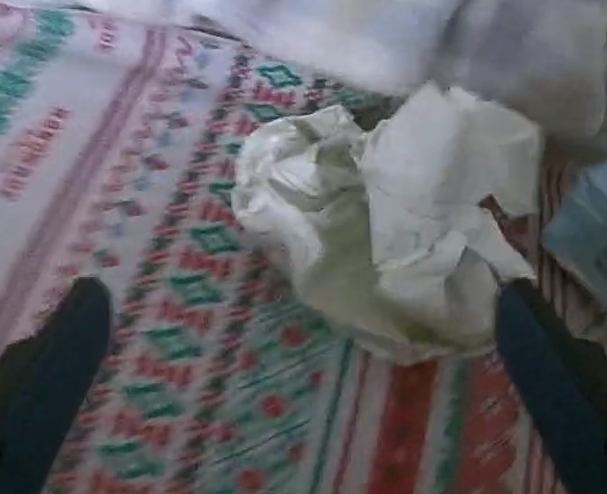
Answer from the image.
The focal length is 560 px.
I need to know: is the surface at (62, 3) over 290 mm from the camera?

nope

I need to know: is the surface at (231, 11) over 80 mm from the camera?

yep

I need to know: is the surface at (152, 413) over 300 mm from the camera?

nope

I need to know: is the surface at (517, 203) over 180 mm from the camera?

nope

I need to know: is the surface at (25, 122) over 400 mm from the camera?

nope

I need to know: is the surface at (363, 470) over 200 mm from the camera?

nope

